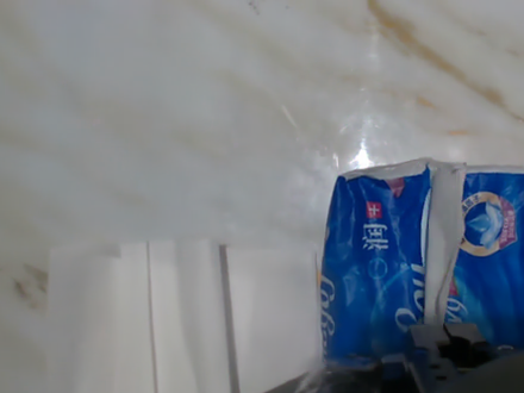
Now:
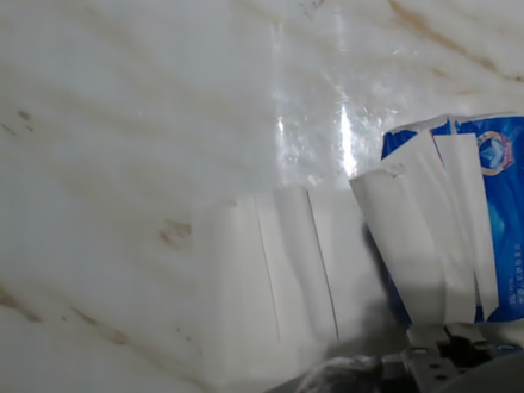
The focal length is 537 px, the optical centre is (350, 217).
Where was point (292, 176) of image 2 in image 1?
[210, 223]
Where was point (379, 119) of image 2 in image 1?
[335, 156]
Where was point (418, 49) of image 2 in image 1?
[399, 67]
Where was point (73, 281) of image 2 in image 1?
out of view
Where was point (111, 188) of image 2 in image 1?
out of view
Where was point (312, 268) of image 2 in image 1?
[217, 357]
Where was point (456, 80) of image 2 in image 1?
[448, 114]
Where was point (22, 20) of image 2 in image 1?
out of view
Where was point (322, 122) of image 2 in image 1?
[257, 152]
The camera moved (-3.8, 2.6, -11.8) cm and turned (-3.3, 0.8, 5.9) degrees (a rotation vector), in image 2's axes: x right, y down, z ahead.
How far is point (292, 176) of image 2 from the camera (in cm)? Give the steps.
Same point in image 1: (210, 223)
Lens distortion: small
Corrected for the turn = (210, 223) rotated by (3.3, -0.8, -5.9) degrees = (202, 207)
Parallax in x = 202 - 292 = -90 px
Pixels from centre = 202 - 350 = -148 px
Depth = (focal length * move right - pixels from centre * move ahead) / parallax = (537 * (-3.8) - (-148) * (-11.8)) / (-90) = (-2040.6 - 1746.4) / (-90) = -3787 / (-90) = 42.1 cm
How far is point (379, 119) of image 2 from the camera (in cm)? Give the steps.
Same point in image 1: (335, 156)
Lens distortion: small
Corrected for the turn = (335, 156) rotated by (3.3, -0.8, -5.9) degrees = (320, 127)
Parallax in x = 320 - 379 = -59 px
Pixels from centre = 320 - 350 = -30 px
Depth = (focal length * move right - pixels from centre * move ahead) / parallax = (537 * (-3.8) - (-30) * (-11.8)) / (-59) = (-2040.6 - 354) / (-59) = -2394.6 / (-59) = 40.6 cm
